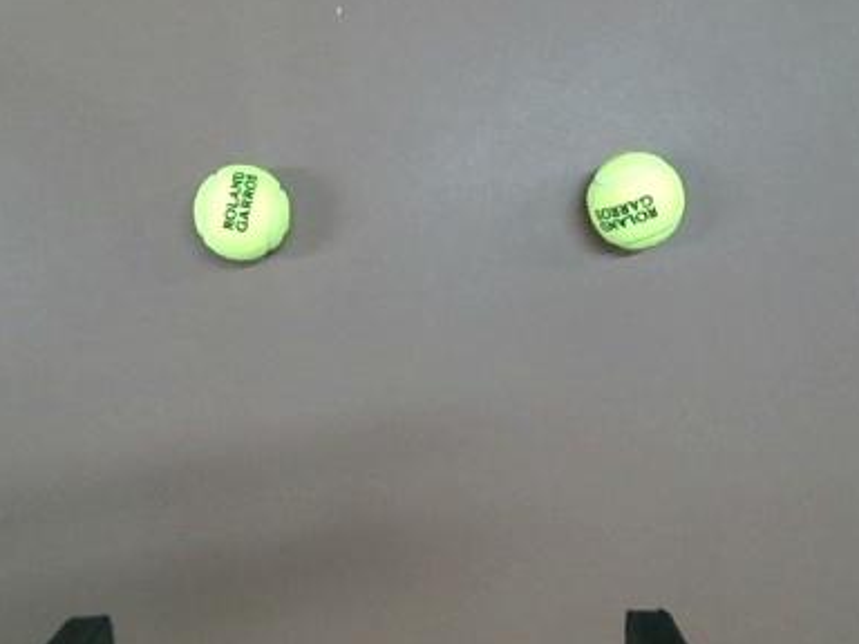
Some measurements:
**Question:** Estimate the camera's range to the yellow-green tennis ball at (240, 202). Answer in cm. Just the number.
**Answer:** 60.1

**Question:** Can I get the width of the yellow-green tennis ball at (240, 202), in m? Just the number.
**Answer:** 0.067

